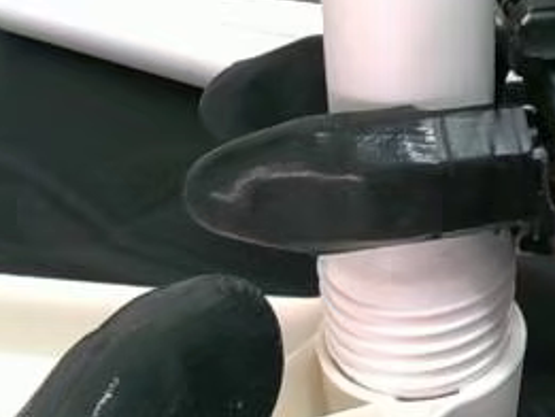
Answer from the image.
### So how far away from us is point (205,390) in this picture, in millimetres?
81 millimetres

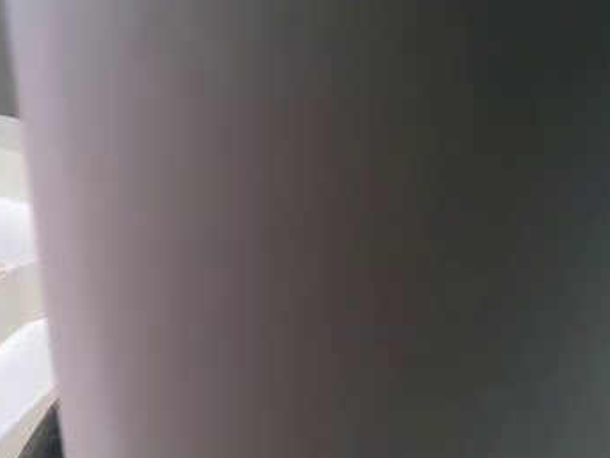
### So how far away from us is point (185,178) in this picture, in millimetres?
50 millimetres

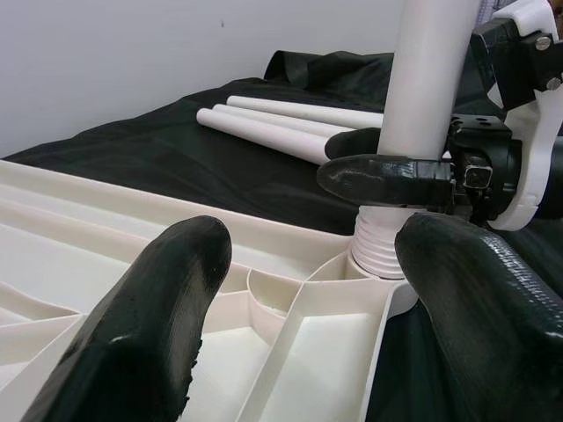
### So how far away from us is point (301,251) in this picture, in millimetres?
266 millimetres

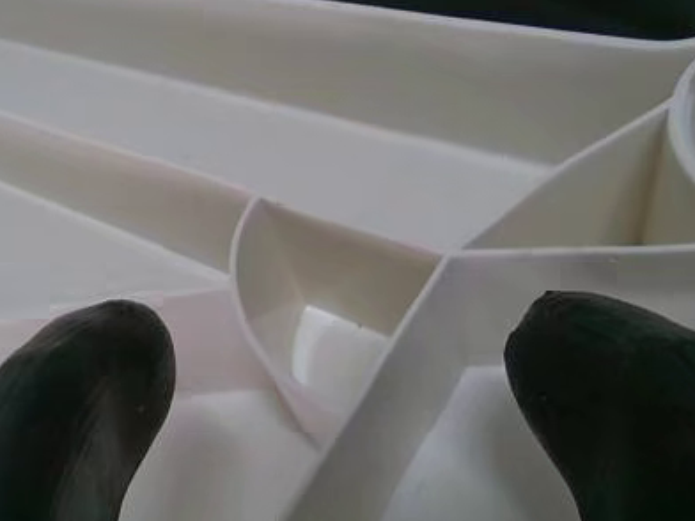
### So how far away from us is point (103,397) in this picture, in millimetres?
76 millimetres

